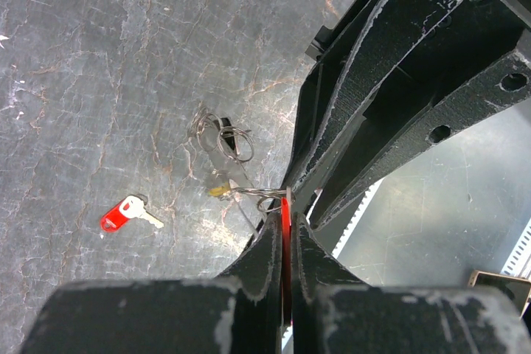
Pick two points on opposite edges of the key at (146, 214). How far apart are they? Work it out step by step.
Actual size: about 5.0 cm
Endpoints: (122, 202), (161, 222)
Size in pixels = sqrt((161 - 122)^2 + (222 - 202)^2) = 44 px
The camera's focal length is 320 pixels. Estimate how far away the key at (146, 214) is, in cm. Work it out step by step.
Depth = focal length * actual size / size in pixels = 320 * 5.0 / 44 = 36.4 cm
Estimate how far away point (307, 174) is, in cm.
15.4
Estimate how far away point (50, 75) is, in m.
0.326
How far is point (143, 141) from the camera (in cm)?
36.5
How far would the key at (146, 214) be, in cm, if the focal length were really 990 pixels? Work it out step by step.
Depth = focal length * actual size / size in pixels = 990 * 5.0 / 44 = 112.5 cm
